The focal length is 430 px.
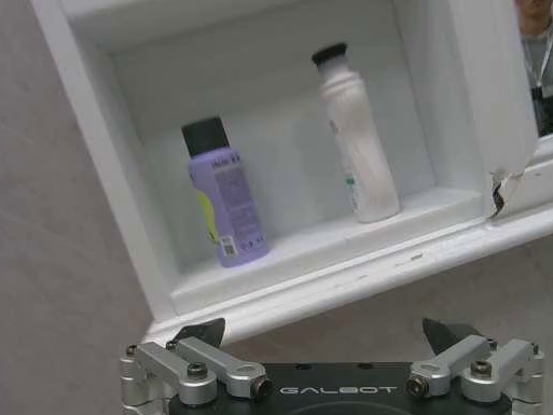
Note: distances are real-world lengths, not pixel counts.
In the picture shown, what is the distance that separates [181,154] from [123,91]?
0.243 ft

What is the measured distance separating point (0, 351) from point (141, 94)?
0.286 m

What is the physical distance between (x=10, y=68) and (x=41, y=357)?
27.3cm

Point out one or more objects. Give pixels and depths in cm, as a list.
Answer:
- white bottle (355, 138): 34.9 cm
- white cabinet (280, 289): 32.1 cm
- lilac bottle (223, 195): 33.8 cm

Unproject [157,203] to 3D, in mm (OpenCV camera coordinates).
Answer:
(-104, -3, 381)

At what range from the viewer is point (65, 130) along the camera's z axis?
400 millimetres

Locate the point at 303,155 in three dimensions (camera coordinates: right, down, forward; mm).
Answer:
(27, -50, 414)

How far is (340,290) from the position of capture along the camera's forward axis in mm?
308

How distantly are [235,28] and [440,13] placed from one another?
0.583ft

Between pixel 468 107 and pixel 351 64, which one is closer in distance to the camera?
pixel 468 107

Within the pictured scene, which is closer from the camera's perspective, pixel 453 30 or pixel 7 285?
pixel 453 30

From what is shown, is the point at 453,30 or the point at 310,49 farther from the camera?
the point at 310,49

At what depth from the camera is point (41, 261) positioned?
0.414 meters

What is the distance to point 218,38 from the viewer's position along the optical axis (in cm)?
39.5

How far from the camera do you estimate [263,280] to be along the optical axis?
32.9 cm

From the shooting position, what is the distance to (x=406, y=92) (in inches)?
16.39

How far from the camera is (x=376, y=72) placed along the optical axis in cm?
41.2

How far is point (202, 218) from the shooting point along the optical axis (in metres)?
0.410
